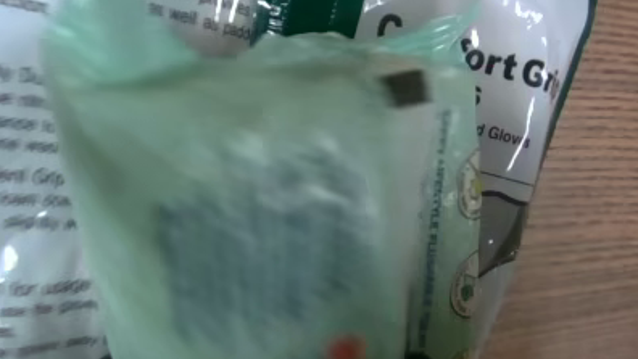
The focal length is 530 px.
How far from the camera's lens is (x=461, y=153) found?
88mm

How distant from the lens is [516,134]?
0.117 meters

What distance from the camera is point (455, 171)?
8.7cm

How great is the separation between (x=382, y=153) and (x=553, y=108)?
7.5cm

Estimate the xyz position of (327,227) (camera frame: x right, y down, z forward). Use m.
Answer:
(0.001, 0.006, 0.063)

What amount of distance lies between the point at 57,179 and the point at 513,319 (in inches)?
5.05

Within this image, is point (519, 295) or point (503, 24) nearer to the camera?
point (503, 24)

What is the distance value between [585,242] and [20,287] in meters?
0.150

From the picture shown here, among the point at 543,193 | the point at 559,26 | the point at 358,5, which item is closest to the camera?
the point at 358,5

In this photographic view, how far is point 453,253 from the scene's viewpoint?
9.1 cm

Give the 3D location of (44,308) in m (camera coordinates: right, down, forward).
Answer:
(-0.044, 0.021, 0.079)

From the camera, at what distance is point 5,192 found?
7.3 centimetres

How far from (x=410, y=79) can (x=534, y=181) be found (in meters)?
0.063

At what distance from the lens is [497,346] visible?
5.99 inches

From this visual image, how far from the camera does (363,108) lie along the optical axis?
0.214 ft

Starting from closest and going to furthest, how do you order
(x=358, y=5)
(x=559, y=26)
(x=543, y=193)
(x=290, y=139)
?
1. (x=290, y=139)
2. (x=358, y=5)
3. (x=559, y=26)
4. (x=543, y=193)

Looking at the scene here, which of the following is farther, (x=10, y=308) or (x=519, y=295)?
(x=519, y=295)

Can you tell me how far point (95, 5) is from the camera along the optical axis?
0.073 metres

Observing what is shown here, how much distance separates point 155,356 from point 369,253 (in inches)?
1.17

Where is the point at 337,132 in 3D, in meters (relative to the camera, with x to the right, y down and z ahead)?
(0.002, -0.005, 0.062)

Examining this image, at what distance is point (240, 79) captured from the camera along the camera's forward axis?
62mm

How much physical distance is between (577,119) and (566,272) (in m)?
0.045

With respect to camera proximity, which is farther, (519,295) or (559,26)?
(519,295)
